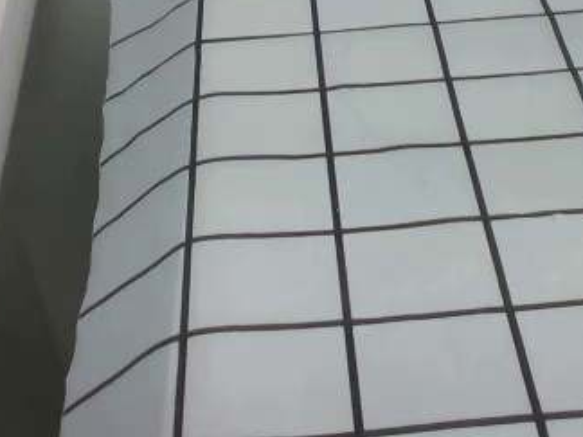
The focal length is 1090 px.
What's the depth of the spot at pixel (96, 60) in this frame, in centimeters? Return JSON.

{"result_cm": 68.6}

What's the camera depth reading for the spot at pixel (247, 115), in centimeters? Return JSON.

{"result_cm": 44.8}

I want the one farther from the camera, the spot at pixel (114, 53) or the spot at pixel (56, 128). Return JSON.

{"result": "spot at pixel (56, 128)"}

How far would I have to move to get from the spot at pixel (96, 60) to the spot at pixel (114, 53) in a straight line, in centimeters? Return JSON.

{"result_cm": 19.2}

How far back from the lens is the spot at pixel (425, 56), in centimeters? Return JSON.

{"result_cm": 47.1}

